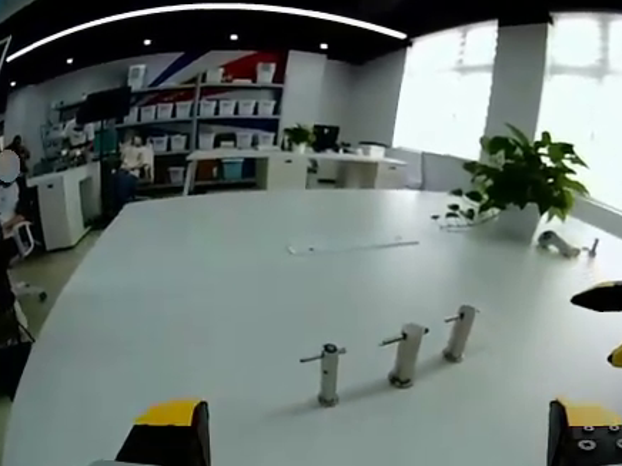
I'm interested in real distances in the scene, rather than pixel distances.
The distance separating point (441, 148) and point (334, 317) is roughly 3.81 metres.
Seen from the camera, point (375, 231) lies at a depth of 0.72 metres.
The range from the camera to point (407, 275) is 0.50 metres.
The distance from point (347, 76) to point (365, 96) is 0.70 metres.
